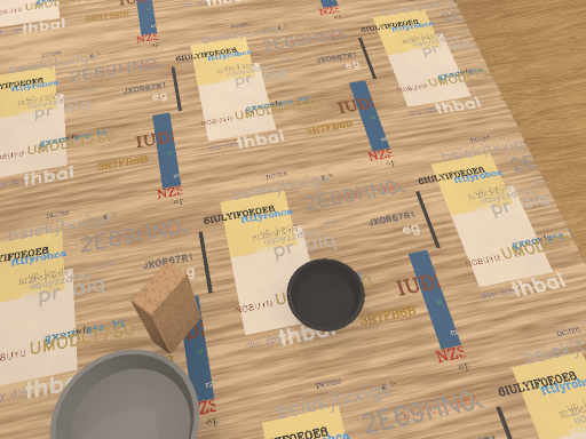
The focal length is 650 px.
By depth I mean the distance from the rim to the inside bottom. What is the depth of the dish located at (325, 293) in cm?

Roughly 1.3 centimetres

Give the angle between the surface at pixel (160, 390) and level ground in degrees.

Roughly 0 degrees

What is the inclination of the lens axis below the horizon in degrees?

Roughly 60 degrees

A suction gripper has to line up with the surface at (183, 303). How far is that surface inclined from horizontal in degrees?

Roughly 90 degrees

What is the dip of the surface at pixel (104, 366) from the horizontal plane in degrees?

Roughly 74 degrees

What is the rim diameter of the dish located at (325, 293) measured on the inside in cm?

Roughly 6.2 centimetres

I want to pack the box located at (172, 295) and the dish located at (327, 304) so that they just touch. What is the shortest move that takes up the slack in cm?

Roughly 7.4 centimetres

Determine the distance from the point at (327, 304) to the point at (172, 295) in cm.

Roughly 14.4 centimetres

